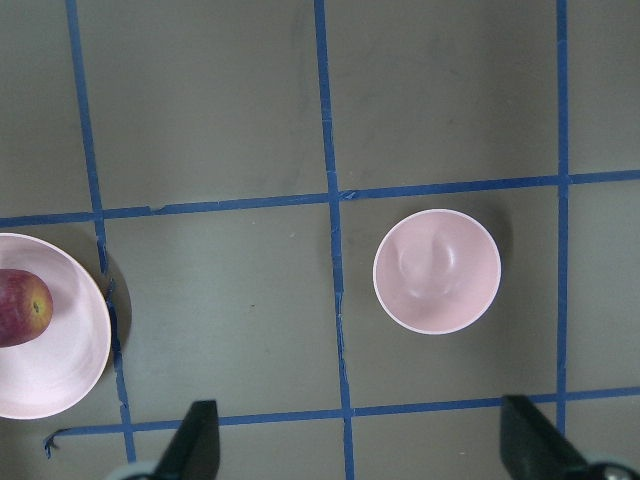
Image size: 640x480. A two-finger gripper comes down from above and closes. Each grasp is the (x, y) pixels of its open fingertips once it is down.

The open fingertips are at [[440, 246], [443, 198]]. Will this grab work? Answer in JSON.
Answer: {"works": true}

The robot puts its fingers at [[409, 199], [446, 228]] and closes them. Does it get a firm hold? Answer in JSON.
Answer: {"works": false, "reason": "slips"}

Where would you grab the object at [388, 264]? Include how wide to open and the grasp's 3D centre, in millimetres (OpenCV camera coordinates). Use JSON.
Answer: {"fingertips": [[439, 268], [511, 258]], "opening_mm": 71, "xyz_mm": [152, 22, 458]}

